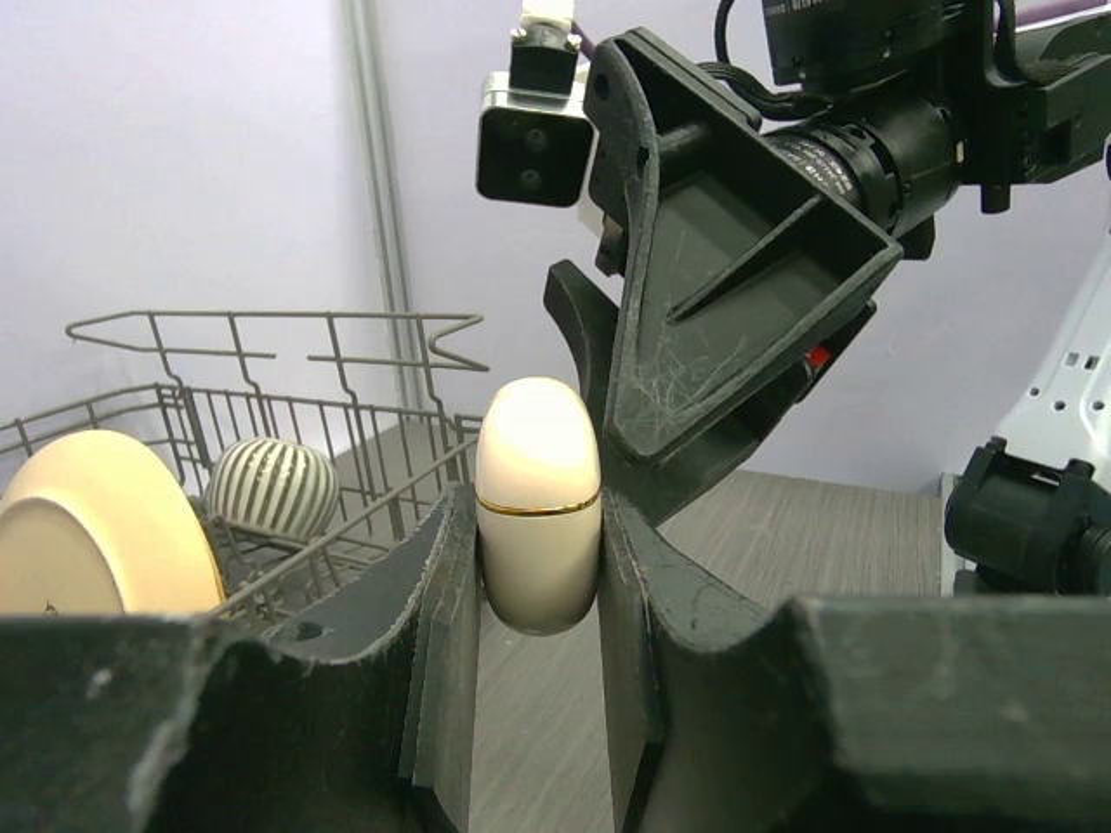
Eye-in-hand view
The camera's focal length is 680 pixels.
**Question:** How wide does the hand have to open to take the earbud at (539,478) (inches)? Tell me briefly.
**Answer:** roughly 0.8 inches

**Question:** Give an estimate of the overall length of the earbud at (539,478). Report lengths in inches. Tell me briefly.
**Answer:** close to 1.8 inches

**Question:** What distance separates the earbud at (539,478) from the camera (inches)? Tell me briefly.
**Answer:** 4.5 inches from the camera.

